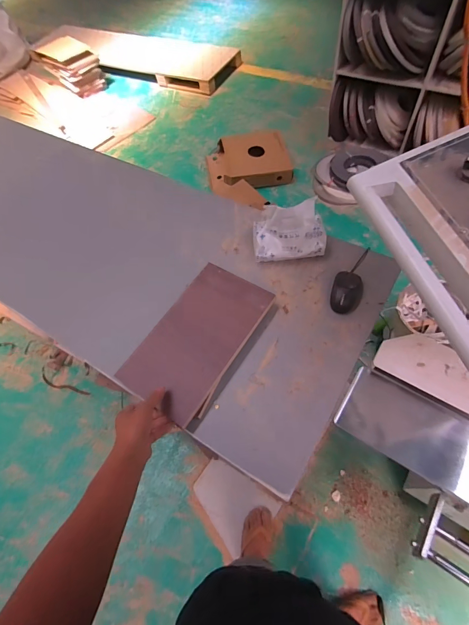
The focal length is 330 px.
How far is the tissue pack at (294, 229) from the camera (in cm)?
80.0
